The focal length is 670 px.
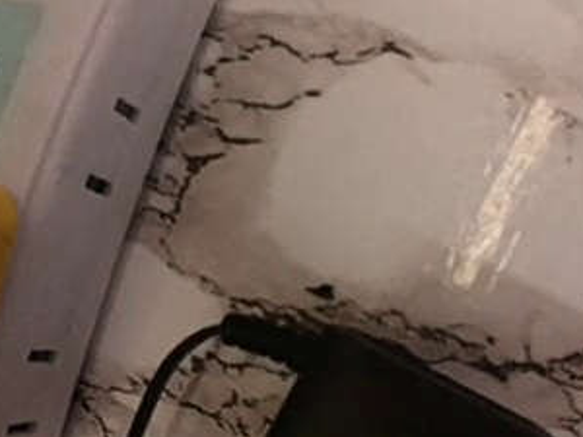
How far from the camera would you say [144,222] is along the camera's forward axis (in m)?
0.119

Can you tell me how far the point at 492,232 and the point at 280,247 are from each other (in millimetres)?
35

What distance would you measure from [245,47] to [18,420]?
0.250 ft

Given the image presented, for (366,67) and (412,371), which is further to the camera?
(366,67)

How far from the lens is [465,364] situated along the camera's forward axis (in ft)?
0.329

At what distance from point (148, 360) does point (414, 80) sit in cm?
6.7

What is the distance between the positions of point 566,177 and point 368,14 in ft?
0.147

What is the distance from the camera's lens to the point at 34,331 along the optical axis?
98 mm

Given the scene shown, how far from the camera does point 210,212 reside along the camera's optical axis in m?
0.116

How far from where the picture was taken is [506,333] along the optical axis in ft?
0.327

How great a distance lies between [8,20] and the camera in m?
0.099

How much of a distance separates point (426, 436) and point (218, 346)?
0.139 feet

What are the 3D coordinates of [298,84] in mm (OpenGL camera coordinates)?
(1, 24, -116)

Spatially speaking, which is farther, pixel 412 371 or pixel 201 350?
pixel 201 350

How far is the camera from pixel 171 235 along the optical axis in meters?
0.117

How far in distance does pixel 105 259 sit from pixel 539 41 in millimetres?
83

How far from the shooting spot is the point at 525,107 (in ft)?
0.345

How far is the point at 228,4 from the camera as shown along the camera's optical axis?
0.405 ft

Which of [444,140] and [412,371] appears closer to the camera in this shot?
[412,371]

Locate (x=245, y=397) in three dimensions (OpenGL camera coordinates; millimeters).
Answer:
(-8, -30, -108)

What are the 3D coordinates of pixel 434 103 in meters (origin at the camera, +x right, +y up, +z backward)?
(0.024, 0.019, -0.109)
